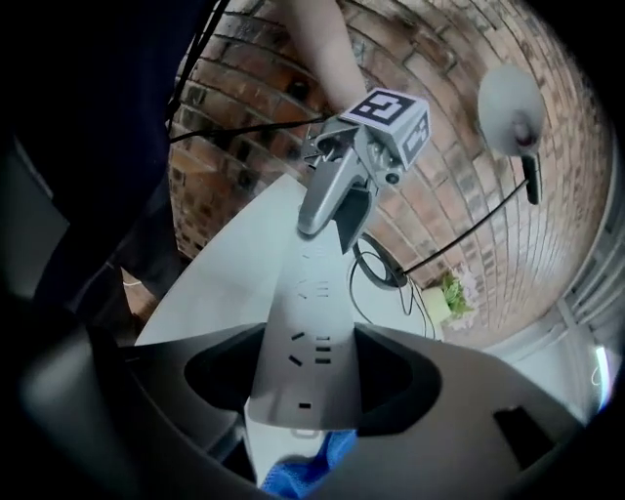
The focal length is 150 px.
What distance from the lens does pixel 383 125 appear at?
0.100 meters

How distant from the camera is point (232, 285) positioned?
0.123 meters

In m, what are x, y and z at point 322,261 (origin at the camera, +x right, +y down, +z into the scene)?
(0.010, 0.010, 0.117)

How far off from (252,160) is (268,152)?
0.045 meters

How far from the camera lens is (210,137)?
0.878 ft

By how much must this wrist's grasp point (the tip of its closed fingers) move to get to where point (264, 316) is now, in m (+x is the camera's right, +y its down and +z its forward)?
(-0.036, 0.010, 0.019)

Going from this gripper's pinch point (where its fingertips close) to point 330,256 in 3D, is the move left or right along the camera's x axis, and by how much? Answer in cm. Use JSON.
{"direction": "right", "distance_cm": 2.3}

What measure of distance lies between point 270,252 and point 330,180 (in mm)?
103

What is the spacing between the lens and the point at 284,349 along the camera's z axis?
2.79 inches

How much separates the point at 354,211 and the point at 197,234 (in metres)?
0.607

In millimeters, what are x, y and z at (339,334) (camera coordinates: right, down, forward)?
(17, 50, 78)

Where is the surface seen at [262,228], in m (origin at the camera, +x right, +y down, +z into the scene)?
(-0.062, -0.026, 0.182)

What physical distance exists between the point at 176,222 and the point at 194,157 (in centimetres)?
33.5

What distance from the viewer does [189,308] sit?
9.1cm

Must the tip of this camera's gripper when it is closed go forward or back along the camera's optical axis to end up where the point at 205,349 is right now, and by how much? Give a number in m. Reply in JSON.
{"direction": "back", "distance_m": 0.059}

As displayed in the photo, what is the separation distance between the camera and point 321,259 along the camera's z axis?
4.63 inches

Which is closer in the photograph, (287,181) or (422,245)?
(287,181)

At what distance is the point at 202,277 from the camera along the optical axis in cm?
10.9

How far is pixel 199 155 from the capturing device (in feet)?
0.985

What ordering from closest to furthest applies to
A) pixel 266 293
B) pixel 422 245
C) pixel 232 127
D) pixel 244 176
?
1. pixel 266 293
2. pixel 232 127
3. pixel 244 176
4. pixel 422 245

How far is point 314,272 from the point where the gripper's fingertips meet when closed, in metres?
0.036

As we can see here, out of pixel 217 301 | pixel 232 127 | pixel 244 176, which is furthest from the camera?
pixel 244 176

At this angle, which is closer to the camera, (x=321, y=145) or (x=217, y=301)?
(x=217, y=301)

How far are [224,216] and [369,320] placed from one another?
18.92 inches

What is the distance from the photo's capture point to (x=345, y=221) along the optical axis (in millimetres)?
197

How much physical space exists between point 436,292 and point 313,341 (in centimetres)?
57.2
